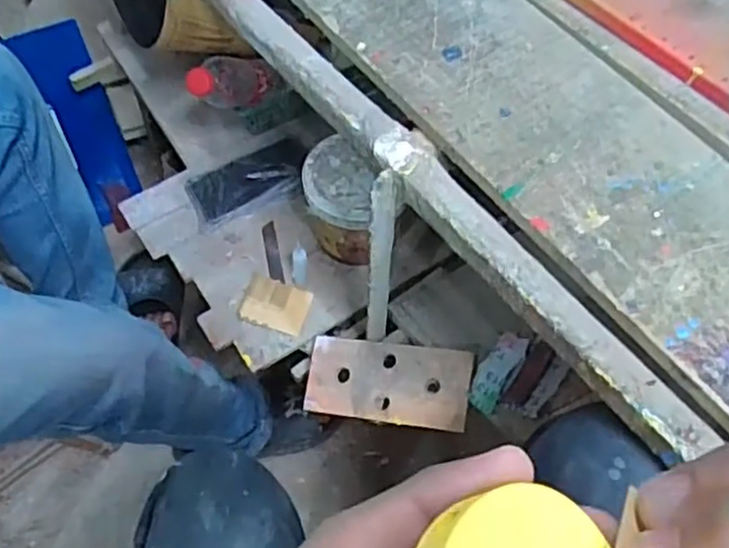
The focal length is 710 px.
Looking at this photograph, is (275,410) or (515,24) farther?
(275,410)

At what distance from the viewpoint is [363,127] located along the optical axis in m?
0.629

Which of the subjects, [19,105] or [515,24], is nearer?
[515,24]

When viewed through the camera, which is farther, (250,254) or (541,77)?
(250,254)

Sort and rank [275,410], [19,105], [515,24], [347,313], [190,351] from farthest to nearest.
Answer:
[190,351]
[275,410]
[347,313]
[19,105]
[515,24]

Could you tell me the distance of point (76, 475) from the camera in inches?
42.12

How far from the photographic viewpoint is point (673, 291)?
517 mm

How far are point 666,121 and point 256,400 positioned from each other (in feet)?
2.187

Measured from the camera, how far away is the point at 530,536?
5.26 inches

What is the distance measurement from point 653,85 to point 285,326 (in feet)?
1.605

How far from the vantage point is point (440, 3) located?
683mm

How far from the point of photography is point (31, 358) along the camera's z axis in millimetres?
595

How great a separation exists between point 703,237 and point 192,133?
2.375 ft

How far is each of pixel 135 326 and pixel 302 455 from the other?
50.7cm

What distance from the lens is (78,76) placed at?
43.02 inches

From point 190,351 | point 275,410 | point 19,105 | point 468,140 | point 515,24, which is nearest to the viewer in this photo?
point 468,140

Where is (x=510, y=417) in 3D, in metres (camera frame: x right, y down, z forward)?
(0.161, 0.159, 0.783)

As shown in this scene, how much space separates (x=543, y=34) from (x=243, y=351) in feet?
1.600

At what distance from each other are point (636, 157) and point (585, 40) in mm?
138

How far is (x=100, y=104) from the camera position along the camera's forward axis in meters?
1.176

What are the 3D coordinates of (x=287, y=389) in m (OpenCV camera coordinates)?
(-0.116, 0.174, 1.065)

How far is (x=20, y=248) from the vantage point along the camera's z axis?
2.830 ft

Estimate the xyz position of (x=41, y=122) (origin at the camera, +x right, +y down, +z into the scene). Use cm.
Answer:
(-37.3, -17.4, 81.6)
